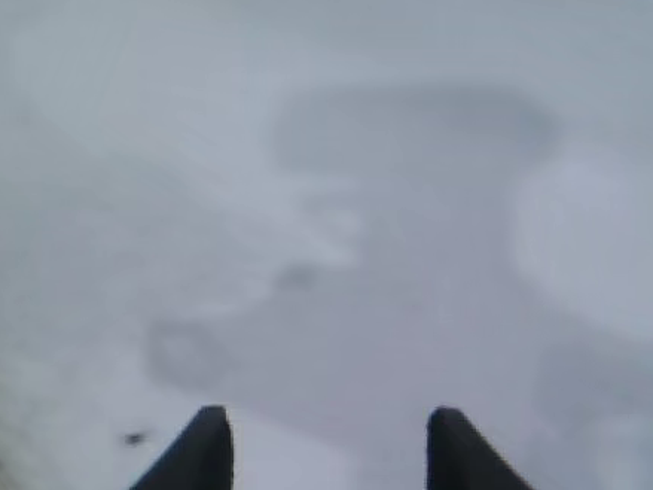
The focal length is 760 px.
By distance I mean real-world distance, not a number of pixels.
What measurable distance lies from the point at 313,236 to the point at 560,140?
79 mm

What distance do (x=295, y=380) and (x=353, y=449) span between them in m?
0.030

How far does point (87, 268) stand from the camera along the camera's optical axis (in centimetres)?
25.3

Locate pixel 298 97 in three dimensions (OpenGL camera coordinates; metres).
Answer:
(-0.009, 0.045, -0.235)

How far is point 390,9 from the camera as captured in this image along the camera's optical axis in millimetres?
230

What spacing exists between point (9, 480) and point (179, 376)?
0.245ft

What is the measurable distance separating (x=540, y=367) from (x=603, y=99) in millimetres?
84

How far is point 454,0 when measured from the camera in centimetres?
22.8

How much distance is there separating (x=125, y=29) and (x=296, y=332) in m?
0.109

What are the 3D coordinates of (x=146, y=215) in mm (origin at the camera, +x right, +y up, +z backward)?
(-58, 10, -246)

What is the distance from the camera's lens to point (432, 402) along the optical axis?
24.5 centimetres

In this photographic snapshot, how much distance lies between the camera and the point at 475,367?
243 millimetres

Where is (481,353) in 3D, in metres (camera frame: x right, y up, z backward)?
(0.049, -0.035, -0.241)

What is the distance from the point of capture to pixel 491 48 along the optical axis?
227 millimetres

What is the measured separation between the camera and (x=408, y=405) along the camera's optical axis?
0.246 metres

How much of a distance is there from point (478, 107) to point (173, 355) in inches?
5.13

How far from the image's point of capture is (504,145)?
0.748ft

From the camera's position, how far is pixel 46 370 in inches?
10.39
